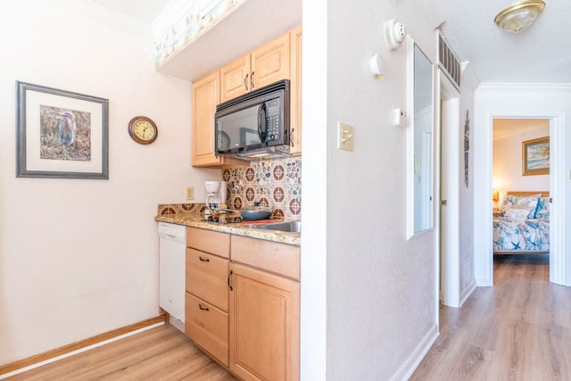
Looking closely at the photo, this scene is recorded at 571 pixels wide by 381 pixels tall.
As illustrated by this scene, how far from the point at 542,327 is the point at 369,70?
242cm

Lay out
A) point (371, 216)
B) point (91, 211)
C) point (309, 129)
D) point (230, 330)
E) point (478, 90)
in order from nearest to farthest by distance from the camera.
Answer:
point (309, 129)
point (371, 216)
point (230, 330)
point (91, 211)
point (478, 90)

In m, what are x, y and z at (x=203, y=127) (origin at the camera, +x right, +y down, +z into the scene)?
(-0.67, -0.52, 2.33)

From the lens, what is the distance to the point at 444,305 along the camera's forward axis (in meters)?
2.57

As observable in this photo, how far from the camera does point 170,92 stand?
2.34 metres

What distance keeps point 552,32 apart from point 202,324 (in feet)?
10.6

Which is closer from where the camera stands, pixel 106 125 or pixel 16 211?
pixel 16 211

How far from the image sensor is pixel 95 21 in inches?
75.9

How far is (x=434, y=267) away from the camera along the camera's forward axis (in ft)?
6.43

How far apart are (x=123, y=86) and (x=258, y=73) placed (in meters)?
1.03

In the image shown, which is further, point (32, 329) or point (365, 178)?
point (32, 329)

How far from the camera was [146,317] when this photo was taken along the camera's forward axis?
2174 millimetres

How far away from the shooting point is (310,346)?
1091 millimetres

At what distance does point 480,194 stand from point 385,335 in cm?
254

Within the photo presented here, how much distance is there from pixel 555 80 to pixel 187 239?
404cm

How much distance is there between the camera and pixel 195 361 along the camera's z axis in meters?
1.73

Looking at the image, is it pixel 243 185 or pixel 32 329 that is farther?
pixel 243 185

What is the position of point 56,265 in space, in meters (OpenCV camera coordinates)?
(-1.46, 0.48, 1.80)

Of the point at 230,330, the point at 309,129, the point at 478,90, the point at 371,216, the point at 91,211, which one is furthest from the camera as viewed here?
the point at 478,90

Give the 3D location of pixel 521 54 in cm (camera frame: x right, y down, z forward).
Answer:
(206, -119, 247)

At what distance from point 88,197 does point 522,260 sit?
5.55 m

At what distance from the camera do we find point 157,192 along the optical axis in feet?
7.40

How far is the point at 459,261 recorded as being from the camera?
8.46 feet
